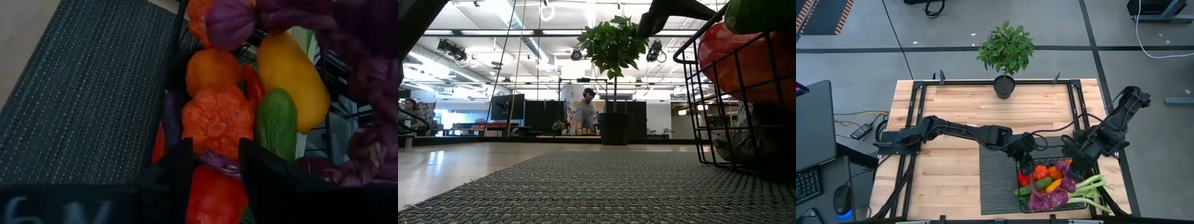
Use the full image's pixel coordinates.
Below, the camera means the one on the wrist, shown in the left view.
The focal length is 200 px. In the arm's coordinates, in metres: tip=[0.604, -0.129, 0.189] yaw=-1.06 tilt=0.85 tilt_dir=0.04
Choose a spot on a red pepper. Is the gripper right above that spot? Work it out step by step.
Red pepper: pixel (214, 199)
Spot straight below the gripper: (145, 175)
Error right in the picture ~ 0.030 m
Error up in the picture ~ -0.027 m
Picture right, in the arm's axes = (cos(yaw), sin(yaw)) = (cos(-1.06), sin(-1.06)) = (0.489, -0.872)
Picture up, in the arm's axes = (-sin(yaw), cos(yaw)) = (0.872, 0.489)
Move = error right * picture right + error up * picture up = 0.030 * (0.489, -0.872) + (-0.027) * (0.872, 0.489) = (-0.009, -0.039) m
Target = tip + move = (0.604, -0.129) + (-0.009, -0.039) = (0.595, -0.168) m
Distance to move = sqrt((-0.009)**2 + (-0.039)**2) = 0.040 m
Lined up (within 0.02 m)? 0.040 >= 0.02, so no
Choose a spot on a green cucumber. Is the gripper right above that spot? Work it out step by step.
Green cucumber: pixel (277, 124)
Spot straight below the gripper: (145, 175)
Error right in the picture ~ 0.077 m
Error up in the picture ~ 0.033 m
Picture right, in the arm's axes = (cos(yaw), sin(yaw)) = (cos(-1.06), sin(-1.06)) = (0.489, -0.872)
Picture up, in the arm's axes = (-sin(yaw), cos(yaw)) = (0.872, 0.489)
Move = error right * picture right + error up * picture up = 0.077 * (0.489, -0.872) + 0.033 * (0.872, 0.489) = (0.066, -0.051) m
Target = tip + move = (0.604, -0.129) + (0.066, -0.051) = (0.670, -0.180) m
Distance to move = sqrt(0.066**2 + (-0.051)**2) = 0.083 m
Lined up (within 0.02 m)? 0.083 >= 0.02, so no
